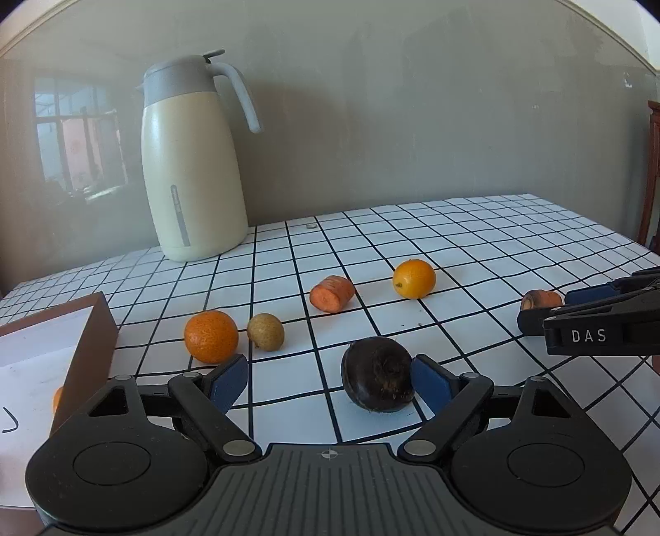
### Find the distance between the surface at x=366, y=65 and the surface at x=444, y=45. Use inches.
It comes to 6.4 inches.

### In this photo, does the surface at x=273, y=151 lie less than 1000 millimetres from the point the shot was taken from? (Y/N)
Y

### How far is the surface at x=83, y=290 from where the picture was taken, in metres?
Roughly 0.338 metres from the viewpoint.

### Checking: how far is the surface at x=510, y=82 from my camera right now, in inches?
17.6 inches, roughly.

